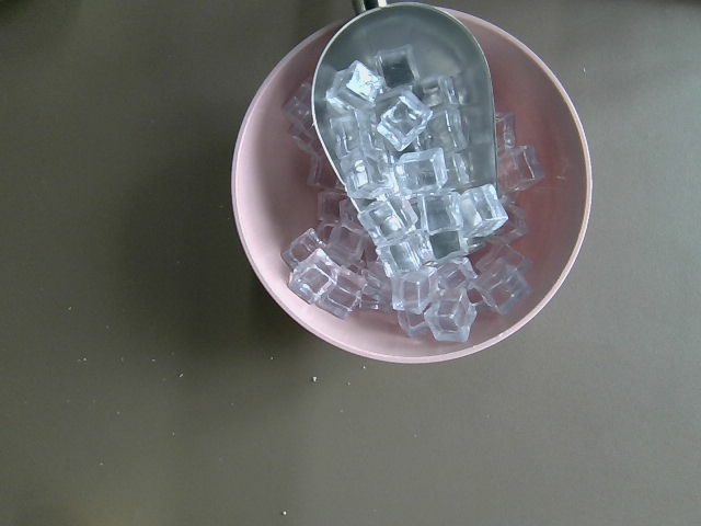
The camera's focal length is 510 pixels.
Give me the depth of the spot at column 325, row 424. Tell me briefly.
The camera is 0.376 m from the spot at column 325, row 424.

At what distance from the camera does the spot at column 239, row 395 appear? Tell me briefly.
Maybe 0.377 m.

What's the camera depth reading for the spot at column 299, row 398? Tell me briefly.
Estimated at 0.377 m.

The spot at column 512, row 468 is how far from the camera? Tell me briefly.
Somewhere near 0.374 m.

